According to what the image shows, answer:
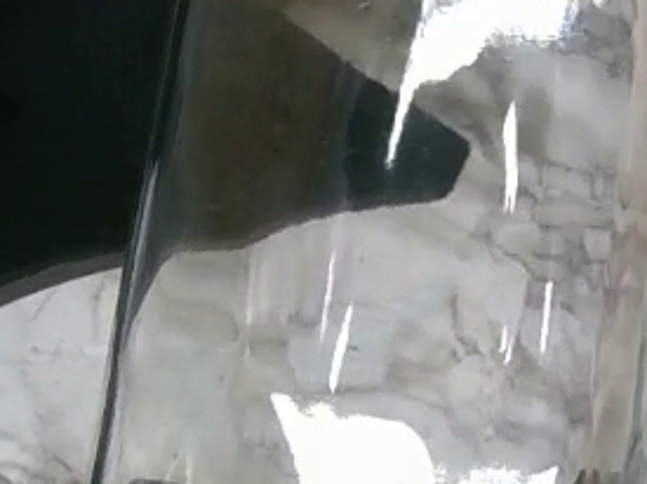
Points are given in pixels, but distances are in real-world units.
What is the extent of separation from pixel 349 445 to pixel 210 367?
0.67 inches

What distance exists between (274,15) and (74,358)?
0.353m

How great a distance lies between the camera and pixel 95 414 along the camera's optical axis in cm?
43.1

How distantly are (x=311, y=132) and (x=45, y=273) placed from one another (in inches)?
2.44

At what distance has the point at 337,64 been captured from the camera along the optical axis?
0.357 feet

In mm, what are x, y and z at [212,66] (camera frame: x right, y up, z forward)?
(-12, 19, 115)

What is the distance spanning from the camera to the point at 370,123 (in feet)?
0.353

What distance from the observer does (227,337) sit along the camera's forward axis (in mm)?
109

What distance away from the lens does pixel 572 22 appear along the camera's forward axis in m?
0.109

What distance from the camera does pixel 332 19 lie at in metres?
0.109

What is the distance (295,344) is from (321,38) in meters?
0.032

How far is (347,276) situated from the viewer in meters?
0.106

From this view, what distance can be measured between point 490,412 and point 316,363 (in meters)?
0.019

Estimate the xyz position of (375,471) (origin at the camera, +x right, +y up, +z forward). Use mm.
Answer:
(5, -24, 104)

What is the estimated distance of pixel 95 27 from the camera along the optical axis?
0.167 meters

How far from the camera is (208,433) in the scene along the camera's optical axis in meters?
0.107

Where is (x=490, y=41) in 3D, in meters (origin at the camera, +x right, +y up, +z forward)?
(0.017, 0.020, 0.107)

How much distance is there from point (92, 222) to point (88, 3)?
36 mm
